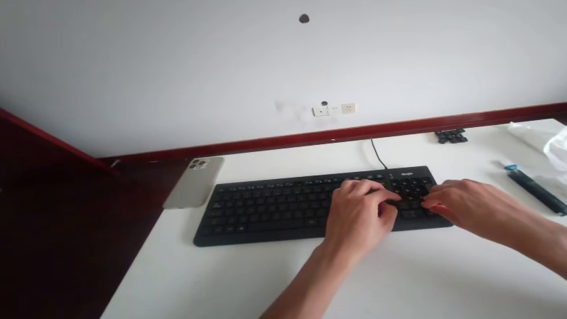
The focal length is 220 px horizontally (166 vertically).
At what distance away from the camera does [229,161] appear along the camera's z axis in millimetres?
576

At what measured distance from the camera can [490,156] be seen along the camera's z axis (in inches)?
14.38

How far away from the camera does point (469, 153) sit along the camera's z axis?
0.385 m

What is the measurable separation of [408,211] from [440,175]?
0.121 m

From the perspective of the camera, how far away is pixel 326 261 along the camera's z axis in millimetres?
276

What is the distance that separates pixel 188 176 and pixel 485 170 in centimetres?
62.7

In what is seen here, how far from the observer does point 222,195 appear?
476 millimetres

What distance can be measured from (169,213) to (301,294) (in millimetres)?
338

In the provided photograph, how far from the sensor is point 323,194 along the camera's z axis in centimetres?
40.6

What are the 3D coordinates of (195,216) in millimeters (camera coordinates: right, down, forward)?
(-156, 137, 474)

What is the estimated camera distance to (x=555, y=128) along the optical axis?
0.355 meters

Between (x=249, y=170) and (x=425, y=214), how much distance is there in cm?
36.7

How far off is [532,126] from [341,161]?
453 mm

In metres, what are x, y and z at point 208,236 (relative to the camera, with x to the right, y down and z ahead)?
(-0.117, 0.167, 0.421)

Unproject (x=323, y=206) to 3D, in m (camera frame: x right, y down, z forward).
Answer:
(0.071, 0.108, 0.385)

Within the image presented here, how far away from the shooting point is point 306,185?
0.433 metres

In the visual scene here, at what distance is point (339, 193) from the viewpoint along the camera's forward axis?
0.344 meters

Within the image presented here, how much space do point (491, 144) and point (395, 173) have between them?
242 millimetres
